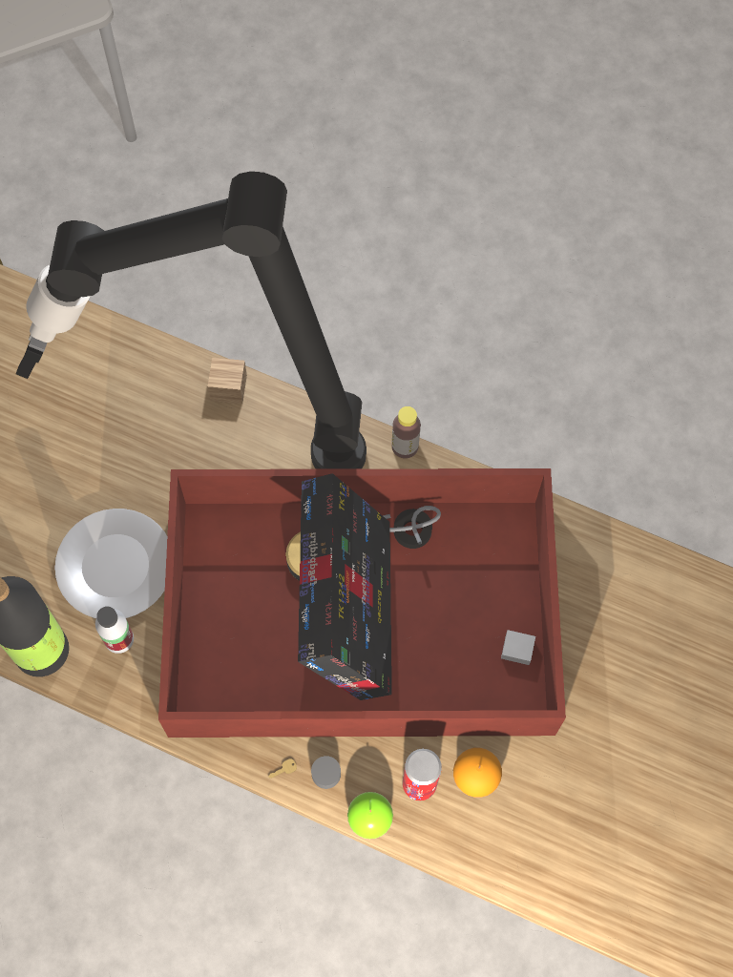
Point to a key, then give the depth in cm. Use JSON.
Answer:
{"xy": [285, 768], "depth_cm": 219.3}

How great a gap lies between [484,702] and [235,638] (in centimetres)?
40.6

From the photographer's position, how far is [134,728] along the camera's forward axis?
2219 millimetres

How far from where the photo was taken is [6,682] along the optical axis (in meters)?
3.081

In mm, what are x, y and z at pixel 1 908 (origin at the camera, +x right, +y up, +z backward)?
(-741, -853, -2903)

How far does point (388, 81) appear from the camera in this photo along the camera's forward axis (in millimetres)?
3692

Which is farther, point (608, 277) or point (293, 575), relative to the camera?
point (608, 277)

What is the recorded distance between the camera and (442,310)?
11.275 feet

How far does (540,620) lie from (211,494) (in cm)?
56.8

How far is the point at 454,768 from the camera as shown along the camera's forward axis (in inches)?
84.80

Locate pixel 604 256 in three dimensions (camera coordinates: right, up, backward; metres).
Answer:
(0.582, 0.568, -3.498)

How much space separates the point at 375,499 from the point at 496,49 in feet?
6.039

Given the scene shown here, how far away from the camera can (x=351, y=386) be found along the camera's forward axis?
335.7cm

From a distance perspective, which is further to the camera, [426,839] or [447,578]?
[447,578]

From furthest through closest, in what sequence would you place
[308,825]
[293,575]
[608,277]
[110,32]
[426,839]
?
[608,277]
[110,32]
[308,825]
[293,575]
[426,839]

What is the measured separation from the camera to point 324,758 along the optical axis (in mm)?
2176

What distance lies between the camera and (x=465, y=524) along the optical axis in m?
2.349

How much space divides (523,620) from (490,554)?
0.401 feet
